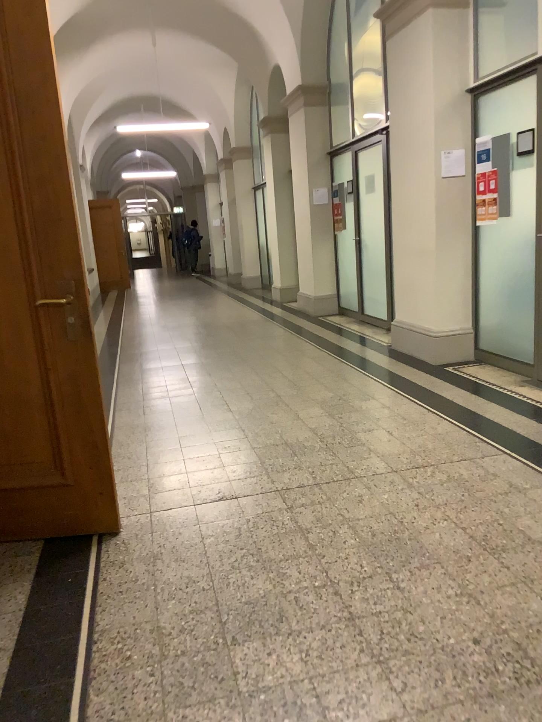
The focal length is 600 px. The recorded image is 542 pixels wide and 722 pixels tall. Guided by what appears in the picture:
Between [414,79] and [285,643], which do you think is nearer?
[285,643]

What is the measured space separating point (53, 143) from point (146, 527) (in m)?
1.59

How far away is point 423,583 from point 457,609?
163 mm

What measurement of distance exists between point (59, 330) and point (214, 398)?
223 centimetres

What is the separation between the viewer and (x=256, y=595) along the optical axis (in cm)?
204

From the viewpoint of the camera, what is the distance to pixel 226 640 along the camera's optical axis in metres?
1.82

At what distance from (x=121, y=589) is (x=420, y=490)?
4.53 feet

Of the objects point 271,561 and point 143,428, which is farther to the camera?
point 143,428

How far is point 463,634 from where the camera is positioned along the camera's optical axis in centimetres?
178

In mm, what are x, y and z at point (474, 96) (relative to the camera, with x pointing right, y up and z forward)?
(1598, 2012, 4680)

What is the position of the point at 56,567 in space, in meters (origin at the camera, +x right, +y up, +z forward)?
(-0.82, -0.83, 2.31)

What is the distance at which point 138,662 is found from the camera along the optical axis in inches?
69.2

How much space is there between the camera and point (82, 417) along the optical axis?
2.43 meters

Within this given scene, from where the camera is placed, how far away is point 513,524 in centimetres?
238

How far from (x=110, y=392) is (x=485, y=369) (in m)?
2.94

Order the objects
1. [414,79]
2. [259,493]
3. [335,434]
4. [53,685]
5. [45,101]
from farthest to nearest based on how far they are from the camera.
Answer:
1. [414,79]
2. [335,434]
3. [259,493]
4. [45,101]
5. [53,685]

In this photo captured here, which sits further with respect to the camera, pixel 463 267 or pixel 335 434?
pixel 463 267

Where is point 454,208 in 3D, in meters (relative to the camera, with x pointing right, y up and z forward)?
(1.52, 1.19, 4.93)

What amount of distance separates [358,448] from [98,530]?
1.49 meters

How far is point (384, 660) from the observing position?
5.56 ft

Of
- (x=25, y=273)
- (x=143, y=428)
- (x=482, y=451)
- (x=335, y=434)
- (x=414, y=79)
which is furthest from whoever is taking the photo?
(x=414, y=79)

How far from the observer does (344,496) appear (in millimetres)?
2750

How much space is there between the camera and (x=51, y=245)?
7.45 ft
